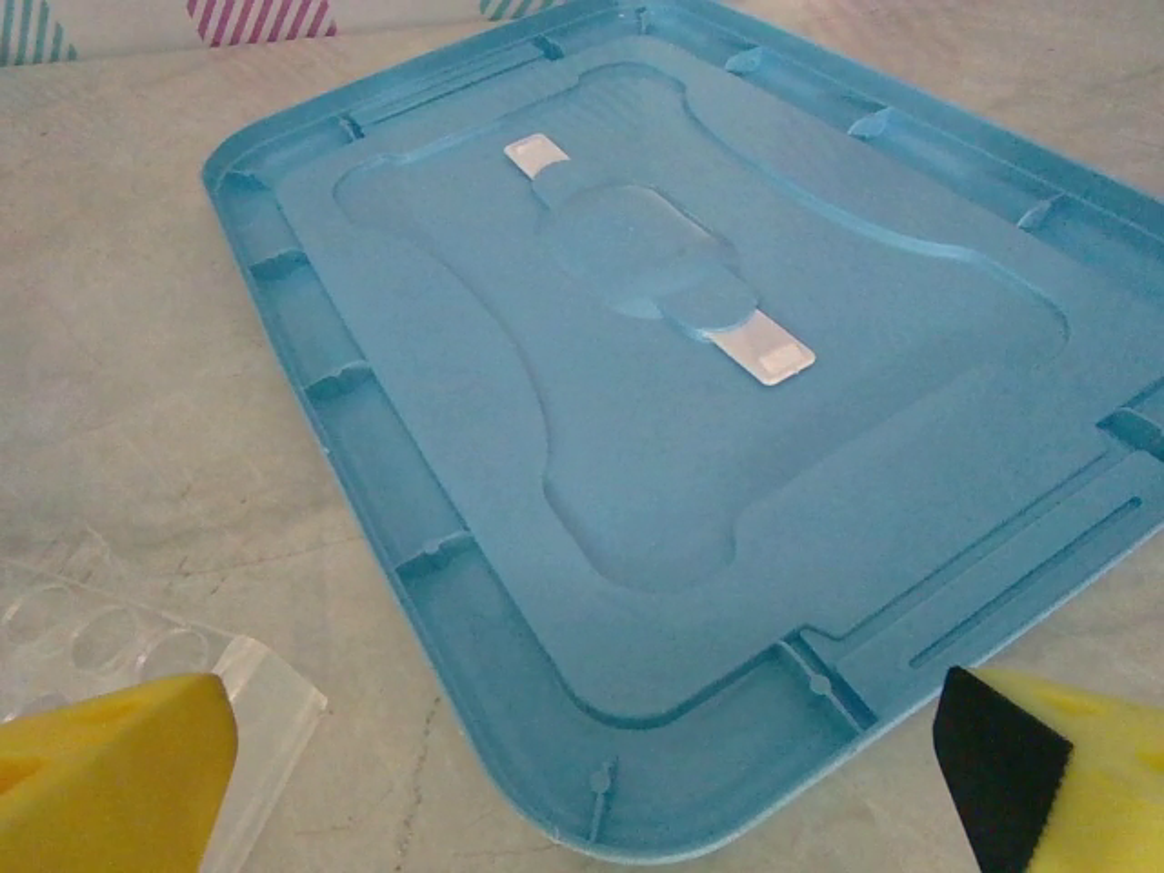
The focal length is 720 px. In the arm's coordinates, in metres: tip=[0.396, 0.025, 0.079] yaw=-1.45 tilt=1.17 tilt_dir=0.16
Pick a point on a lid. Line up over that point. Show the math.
Lid: at (724, 373)
Where the gripper would land: (615, 818)
Gap right in the picture ~ 0.037 m
Gap up in the picture ~ 0.114 m
Picture right, in the arm's axes = (cos(yaw), sin(yaw)) = (cos(-1.45), sin(-1.45)) = (0.121, -0.993)
Picture up, in the arm's axes = (-sin(yaw), cos(yaw)) = (0.993, 0.121)
Move = gap right * picture right + gap up * picture up = 0.037 * (0.121, -0.993) + 0.114 * (0.993, 0.121) = (0.118, -0.023) m
Target = tip + move = (0.396, 0.025) + (0.118, -0.023) = (0.514, 0.002) m
Length of the move = sqrt(0.118**2 + (-0.023)**2) = 0.120 m
Already lined up (within 0.02 m)? 0.120 >= 0.02, so no
